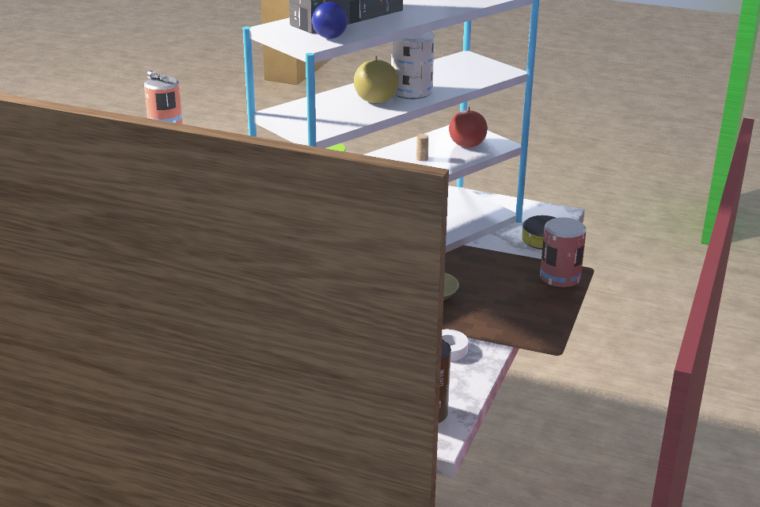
> How far away does the ball @ [329, 20] sit from the point where this was shot? Roughly is fine.
Approximately 1.7 m.
> How far does the ball @ [329, 20] sit from the can @ [414, 65]? Roughly is fine.
approx 0.2 m
> Checking: how far is the can @ [414, 65] from my camera right now? Roughly is fine.
Estimated at 1.9 m.
> I'd like the distance from the camera to the cylinder @ [422, 147]. Roughly is fine.
The camera is 2.0 m from the cylinder @ [422, 147].
> What's the camera's distance to the surface at [561, 282]? Roughly is fine.
The camera is 2.0 m from the surface at [561, 282].
> Roughly how far is the surface at [451, 40] from the cylinder @ [422, 147] in the actual scene? Roughly is fine.
Approximately 3.5 m.
> Distance from camera: which is greater, the surface at [458, 210] or the surface at [711, 255]?
The surface at [458, 210] is farther.
